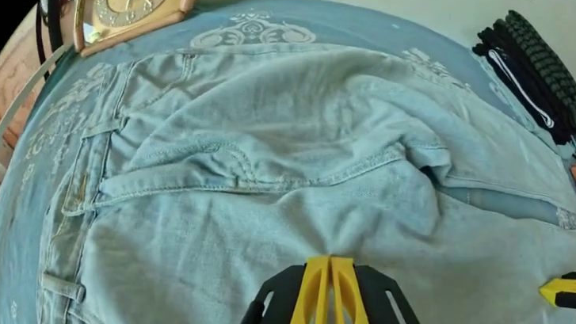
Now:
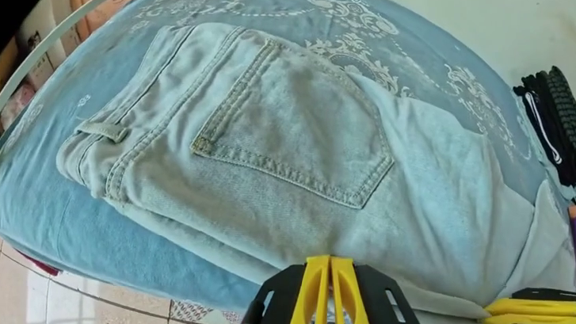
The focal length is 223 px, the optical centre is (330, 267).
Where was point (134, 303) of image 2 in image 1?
out of view
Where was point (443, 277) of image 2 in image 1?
out of view
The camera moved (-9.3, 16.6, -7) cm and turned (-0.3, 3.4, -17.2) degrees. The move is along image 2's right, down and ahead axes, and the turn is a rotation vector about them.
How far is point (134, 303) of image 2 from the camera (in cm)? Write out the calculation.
In image 1: out of view, so can't triangulate
Estimated depth ≈ 62.4 cm
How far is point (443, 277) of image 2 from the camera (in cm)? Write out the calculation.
In image 1: out of view, so can't triangulate
Estimated depth ≈ 25.0 cm
